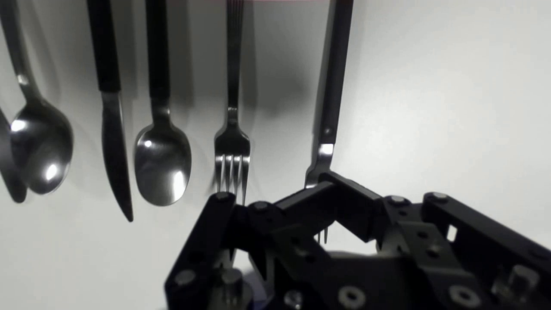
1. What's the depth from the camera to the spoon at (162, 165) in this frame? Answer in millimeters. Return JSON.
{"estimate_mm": 208}
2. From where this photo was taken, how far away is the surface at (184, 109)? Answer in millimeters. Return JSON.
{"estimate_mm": 209}
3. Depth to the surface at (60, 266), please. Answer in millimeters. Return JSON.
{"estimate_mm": 261}
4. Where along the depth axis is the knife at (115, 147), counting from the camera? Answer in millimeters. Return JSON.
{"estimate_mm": 217}
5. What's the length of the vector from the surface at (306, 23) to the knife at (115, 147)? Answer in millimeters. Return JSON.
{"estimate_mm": 161}
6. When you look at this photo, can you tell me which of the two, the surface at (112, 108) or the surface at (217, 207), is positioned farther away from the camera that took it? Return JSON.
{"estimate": "surface at (112, 108)"}
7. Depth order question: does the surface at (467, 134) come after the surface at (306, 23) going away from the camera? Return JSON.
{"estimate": true}
